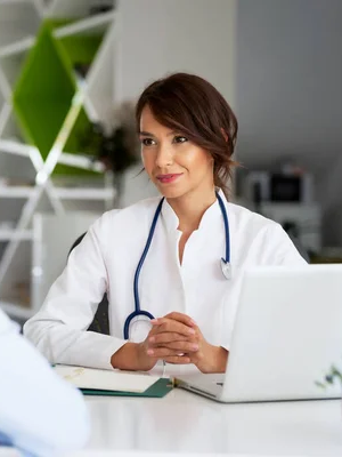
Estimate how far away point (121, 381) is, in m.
1.75
